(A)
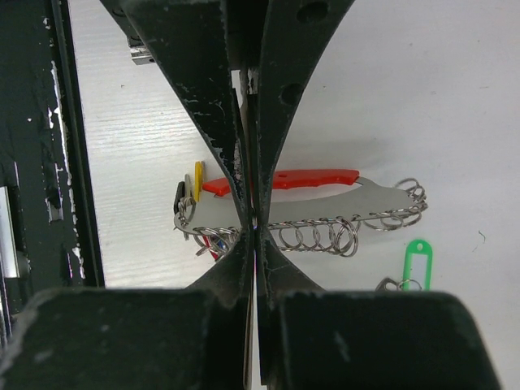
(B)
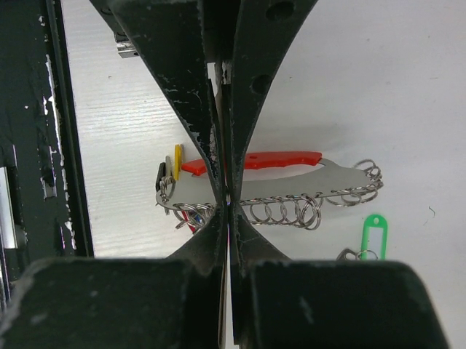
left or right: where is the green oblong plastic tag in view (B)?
right
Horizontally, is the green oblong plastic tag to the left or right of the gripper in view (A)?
right
